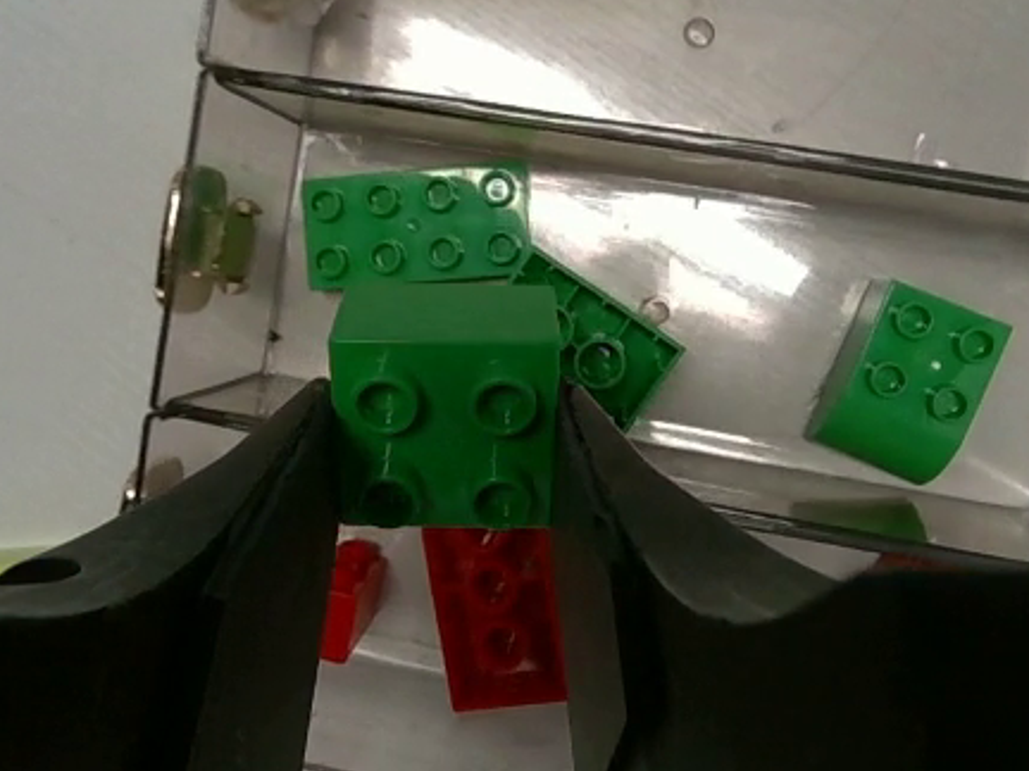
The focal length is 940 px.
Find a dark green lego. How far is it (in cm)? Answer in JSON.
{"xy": [444, 374], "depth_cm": 13.2}
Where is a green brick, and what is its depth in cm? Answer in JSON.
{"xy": [396, 224], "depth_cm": 25.9}
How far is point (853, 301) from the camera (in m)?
0.256
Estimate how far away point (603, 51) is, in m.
0.263
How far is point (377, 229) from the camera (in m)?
0.260
